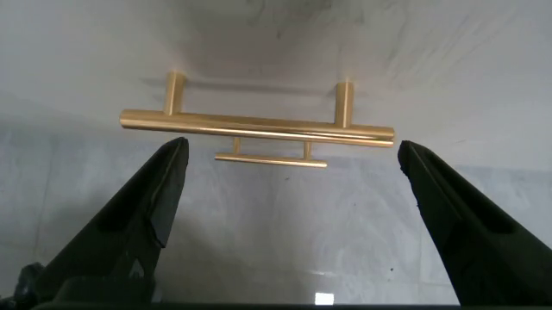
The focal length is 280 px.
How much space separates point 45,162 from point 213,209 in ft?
1.053

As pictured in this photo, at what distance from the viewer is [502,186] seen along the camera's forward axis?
483 mm

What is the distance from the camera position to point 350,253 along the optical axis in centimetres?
52.3

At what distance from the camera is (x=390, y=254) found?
0.522 meters

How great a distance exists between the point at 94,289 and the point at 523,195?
62.6 cm

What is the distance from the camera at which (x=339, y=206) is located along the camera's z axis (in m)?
0.535

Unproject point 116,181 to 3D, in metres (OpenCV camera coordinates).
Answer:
(-0.290, 0.053, 0.514)

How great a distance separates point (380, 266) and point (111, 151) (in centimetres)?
53.9

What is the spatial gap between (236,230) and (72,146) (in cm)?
34.0

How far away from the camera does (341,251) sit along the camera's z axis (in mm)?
524

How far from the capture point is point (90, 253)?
6.6cm

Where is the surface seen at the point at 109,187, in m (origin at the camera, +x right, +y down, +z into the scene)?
(-0.304, 0.064, 0.514)

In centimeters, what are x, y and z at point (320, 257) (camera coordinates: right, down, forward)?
(8.4, 19.5, 52.4)

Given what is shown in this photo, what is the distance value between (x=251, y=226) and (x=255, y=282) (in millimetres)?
106

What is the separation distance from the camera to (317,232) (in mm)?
531

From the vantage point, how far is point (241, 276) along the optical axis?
0.527m

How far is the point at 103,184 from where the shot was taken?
51.3 cm

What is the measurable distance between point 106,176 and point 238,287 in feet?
1.044
